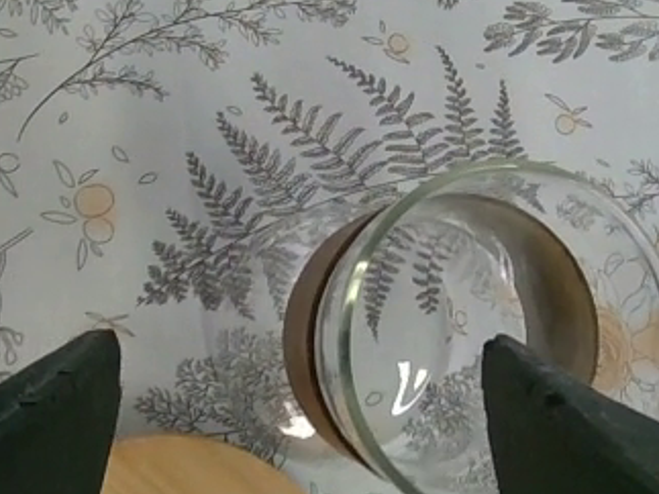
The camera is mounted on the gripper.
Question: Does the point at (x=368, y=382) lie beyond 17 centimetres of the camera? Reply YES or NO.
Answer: YES

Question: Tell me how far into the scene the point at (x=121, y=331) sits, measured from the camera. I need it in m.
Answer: 0.26 metres

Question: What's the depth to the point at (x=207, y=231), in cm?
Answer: 27 centimetres

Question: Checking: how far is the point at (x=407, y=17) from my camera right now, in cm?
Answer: 30 centimetres

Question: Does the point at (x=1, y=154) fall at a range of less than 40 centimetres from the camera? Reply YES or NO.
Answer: YES

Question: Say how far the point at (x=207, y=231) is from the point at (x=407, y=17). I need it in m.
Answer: 0.11 metres

